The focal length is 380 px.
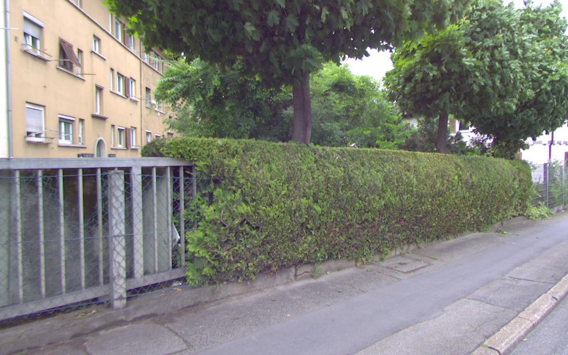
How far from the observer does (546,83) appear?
9.42m

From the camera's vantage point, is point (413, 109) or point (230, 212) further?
point (413, 109)

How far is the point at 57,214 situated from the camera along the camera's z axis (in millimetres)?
2979

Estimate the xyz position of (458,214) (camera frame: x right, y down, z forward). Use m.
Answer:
(3.34, 0.69, 7.33)

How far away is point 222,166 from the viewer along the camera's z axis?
366 cm

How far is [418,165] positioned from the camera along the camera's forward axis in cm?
622

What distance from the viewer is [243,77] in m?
5.25

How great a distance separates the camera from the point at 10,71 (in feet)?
38.5

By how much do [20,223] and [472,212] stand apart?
25.3 ft

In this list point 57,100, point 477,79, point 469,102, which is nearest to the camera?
point 477,79

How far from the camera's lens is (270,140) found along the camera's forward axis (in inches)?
181

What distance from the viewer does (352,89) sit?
1258 centimetres

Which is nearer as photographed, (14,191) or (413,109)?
(14,191)

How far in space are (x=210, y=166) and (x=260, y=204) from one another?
644 millimetres

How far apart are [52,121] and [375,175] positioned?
44.8 ft

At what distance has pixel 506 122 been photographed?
10.8 meters

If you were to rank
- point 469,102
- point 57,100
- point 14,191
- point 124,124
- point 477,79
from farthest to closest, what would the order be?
1. point 124,124
2. point 57,100
3. point 469,102
4. point 477,79
5. point 14,191

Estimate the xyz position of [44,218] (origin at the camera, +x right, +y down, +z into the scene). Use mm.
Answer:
(-1857, 306, 2926)

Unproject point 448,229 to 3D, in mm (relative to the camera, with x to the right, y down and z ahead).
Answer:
(3131, 957, 7299)

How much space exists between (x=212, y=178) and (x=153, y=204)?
23.6 inches

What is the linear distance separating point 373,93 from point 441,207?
260 inches

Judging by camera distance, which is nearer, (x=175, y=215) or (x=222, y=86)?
(x=175, y=215)

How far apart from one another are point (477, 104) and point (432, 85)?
148 centimetres
